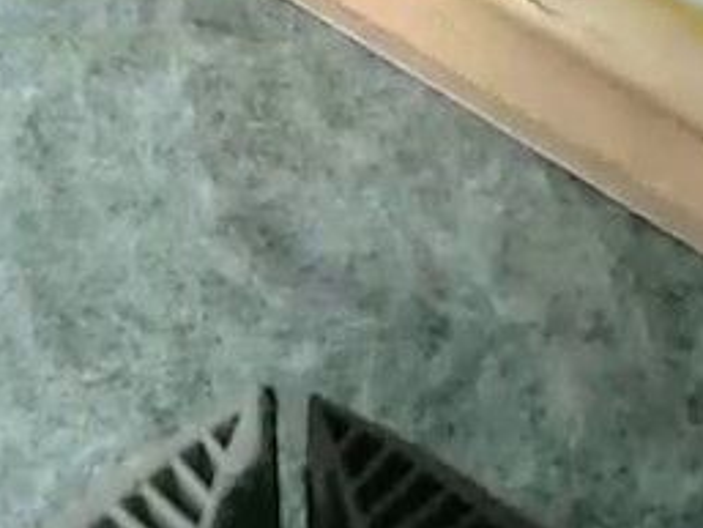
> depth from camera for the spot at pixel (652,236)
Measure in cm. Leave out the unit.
14.8
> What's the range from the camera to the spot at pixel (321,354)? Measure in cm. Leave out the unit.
15.3
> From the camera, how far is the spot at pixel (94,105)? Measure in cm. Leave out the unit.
16.1
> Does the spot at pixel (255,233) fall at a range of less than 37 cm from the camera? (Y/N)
Y
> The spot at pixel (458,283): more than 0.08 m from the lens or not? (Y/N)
Y
